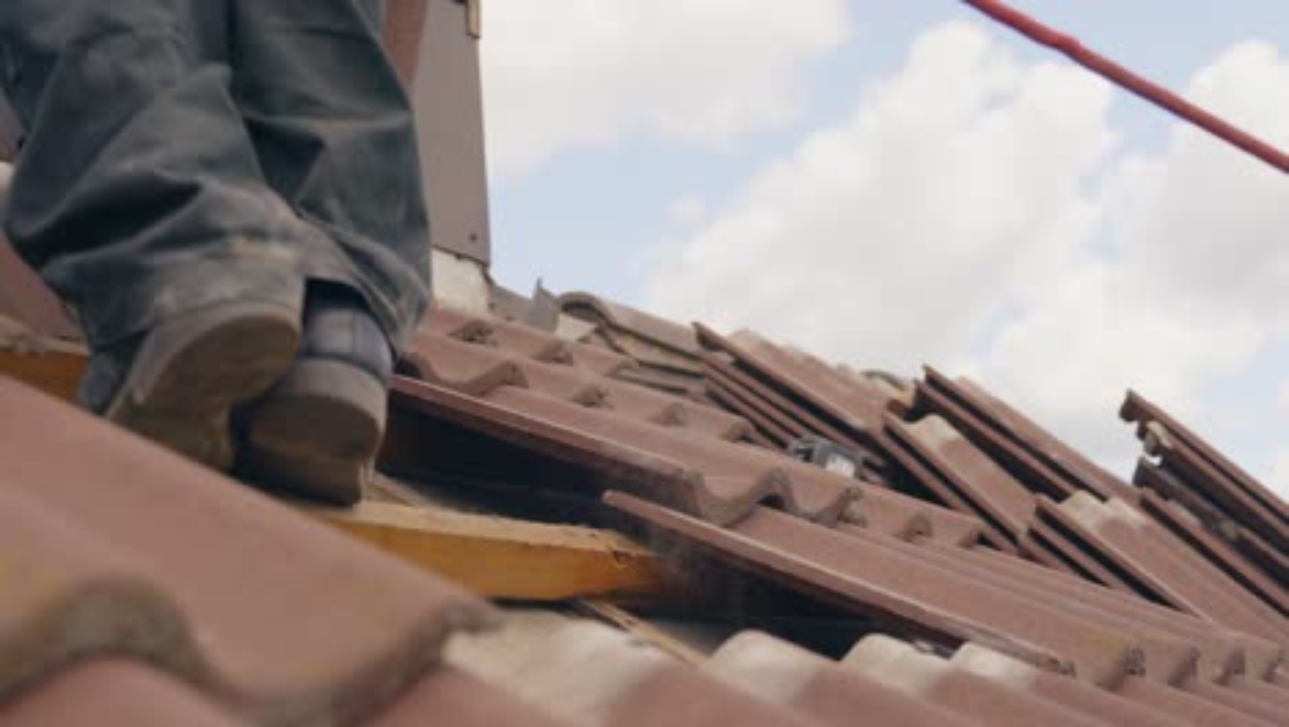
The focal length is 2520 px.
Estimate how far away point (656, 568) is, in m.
2.179
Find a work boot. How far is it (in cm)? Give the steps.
Position in the image: (326, 406)
Opposite edges: (298, 491), (356, 296)
Size in the image = √((356 - 298)² + (491 - 296)²) = 203 px
True size ≈ 13.6 cm
Depth = focal length × true size / size in the image = 2520 × 13.6 / 203 = 168.8 cm
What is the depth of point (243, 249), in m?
1.613
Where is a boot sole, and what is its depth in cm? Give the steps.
Position in the image: (205, 378)
Opposite edges: (133, 430), (293, 312)
Size in the image = √((293 - 133)² + (430 - 312)²) = 199 px
True size ≈ 12.7 cm
Depth = focal length × true size / size in the image = 2520 × 12.7 / 199 = 160.8 cm
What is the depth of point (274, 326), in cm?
158.2
